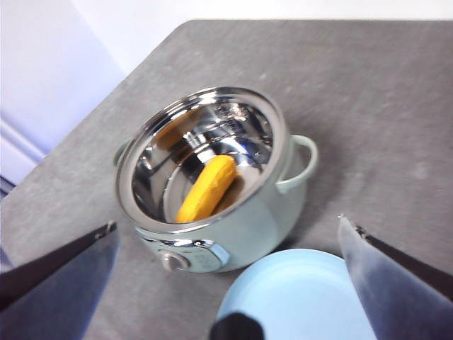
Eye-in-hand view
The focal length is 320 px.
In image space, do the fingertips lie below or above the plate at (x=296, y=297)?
Above.
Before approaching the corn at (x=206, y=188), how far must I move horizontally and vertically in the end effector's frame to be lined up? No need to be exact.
Left: 3 cm, down: 11 cm.
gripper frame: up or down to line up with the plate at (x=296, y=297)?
Down.
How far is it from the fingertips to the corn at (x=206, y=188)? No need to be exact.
30 cm.
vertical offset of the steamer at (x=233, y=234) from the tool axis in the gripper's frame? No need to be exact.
Down: 12 cm.
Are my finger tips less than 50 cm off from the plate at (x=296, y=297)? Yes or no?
Yes.
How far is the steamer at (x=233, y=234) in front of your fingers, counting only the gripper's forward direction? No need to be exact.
19 cm.
